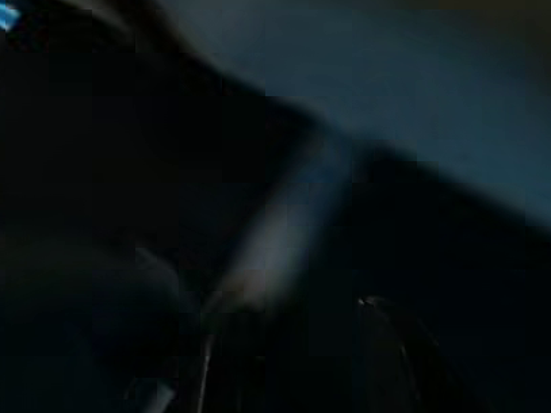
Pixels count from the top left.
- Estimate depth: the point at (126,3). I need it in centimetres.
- 79.3 cm
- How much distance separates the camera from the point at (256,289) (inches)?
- 31.7 in
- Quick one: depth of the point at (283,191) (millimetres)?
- 847 mm
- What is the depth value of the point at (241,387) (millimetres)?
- 82 mm
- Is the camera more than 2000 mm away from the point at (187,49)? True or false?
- false
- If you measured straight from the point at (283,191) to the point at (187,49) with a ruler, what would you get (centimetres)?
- 29.6 cm
